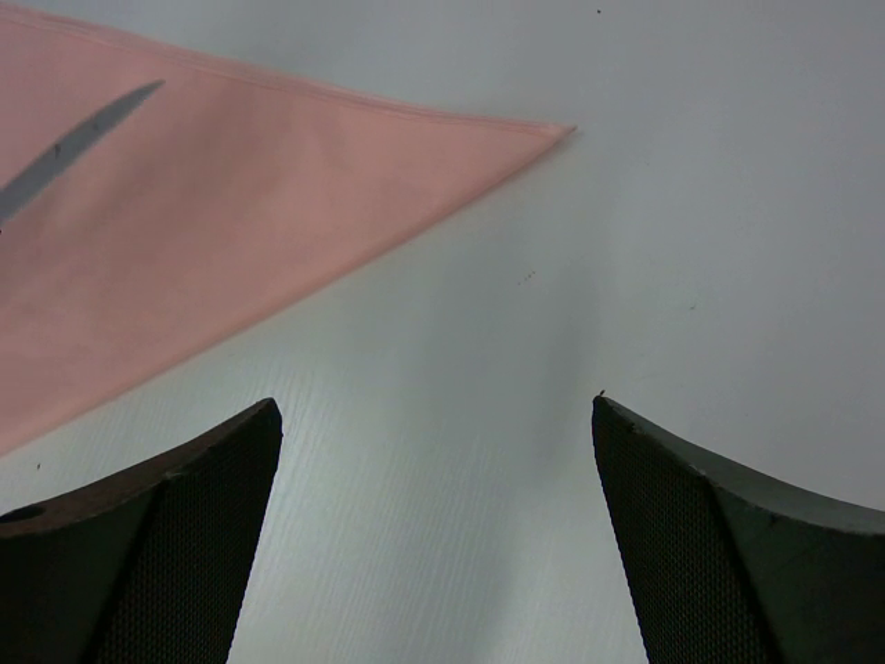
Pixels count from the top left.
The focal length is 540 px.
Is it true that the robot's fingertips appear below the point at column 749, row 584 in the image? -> no
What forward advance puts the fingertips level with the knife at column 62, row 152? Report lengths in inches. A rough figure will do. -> ~11 inches
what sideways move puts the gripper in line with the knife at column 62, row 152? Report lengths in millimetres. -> 269 millimetres left
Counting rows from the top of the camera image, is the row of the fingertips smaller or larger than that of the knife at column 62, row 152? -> larger
